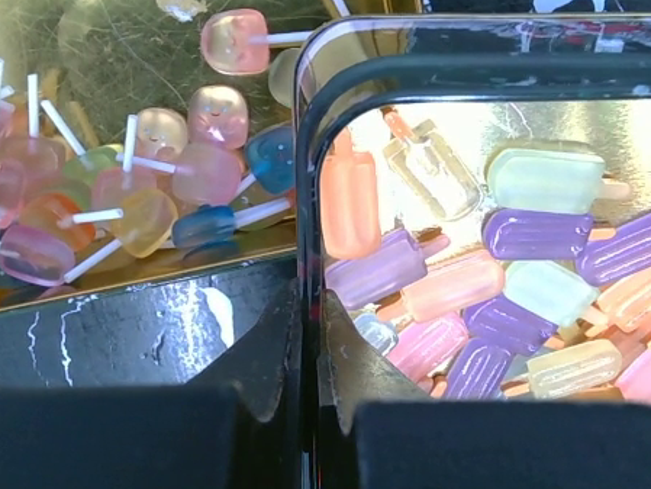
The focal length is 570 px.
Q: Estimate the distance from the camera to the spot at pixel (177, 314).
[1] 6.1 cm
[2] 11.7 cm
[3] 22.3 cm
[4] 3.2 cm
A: [3] 22.3 cm
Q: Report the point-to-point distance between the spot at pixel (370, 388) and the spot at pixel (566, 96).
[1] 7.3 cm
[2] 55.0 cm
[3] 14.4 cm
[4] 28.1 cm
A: [1] 7.3 cm
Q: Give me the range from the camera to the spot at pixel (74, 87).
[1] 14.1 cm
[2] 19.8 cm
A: [2] 19.8 cm
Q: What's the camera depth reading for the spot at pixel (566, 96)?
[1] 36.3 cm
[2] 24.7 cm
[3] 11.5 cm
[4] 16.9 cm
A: [3] 11.5 cm
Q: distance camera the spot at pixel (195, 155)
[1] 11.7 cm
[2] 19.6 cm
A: [2] 19.6 cm
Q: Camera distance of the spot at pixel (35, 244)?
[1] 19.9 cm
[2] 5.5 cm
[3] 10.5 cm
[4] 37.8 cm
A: [1] 19.9 cm
